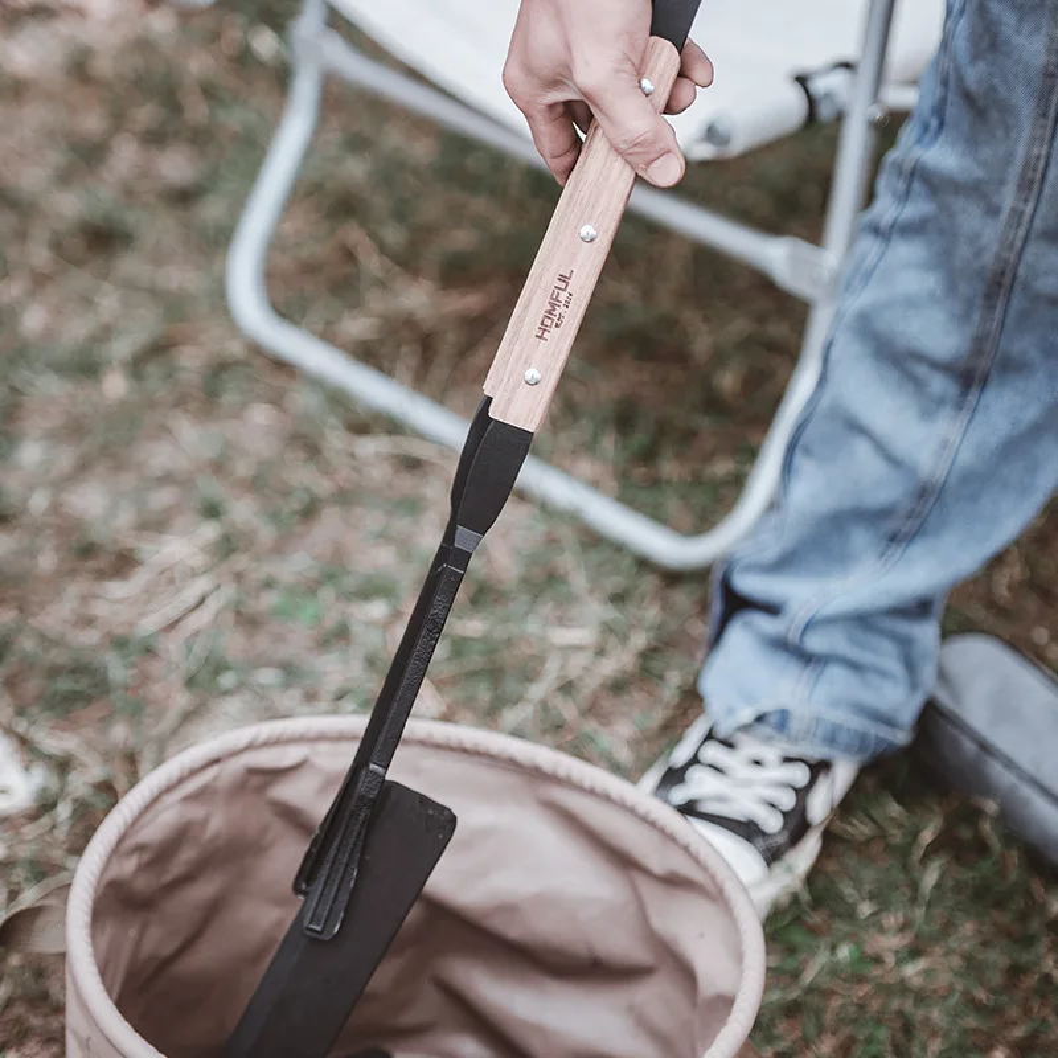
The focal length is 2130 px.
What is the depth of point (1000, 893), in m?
1.463
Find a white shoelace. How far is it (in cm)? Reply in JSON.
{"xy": [742, 782], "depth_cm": 144.9}
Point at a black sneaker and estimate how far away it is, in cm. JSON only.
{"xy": [753, 804], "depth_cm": 143.1}
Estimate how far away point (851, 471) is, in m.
1.412
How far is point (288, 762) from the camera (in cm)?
115.2
